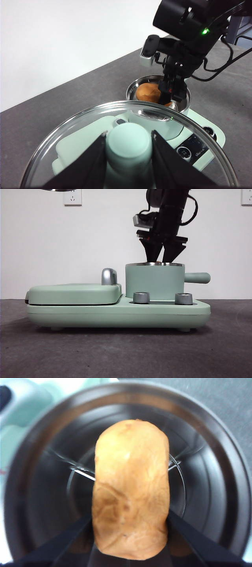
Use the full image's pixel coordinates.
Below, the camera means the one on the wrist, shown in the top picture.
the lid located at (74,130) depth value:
16.9 cm
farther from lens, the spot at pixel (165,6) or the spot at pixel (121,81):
the spot at pixel (121,81)
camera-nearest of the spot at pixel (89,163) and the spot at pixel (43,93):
the spot at pixel (89,163)
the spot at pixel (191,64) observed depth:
34.1 cm
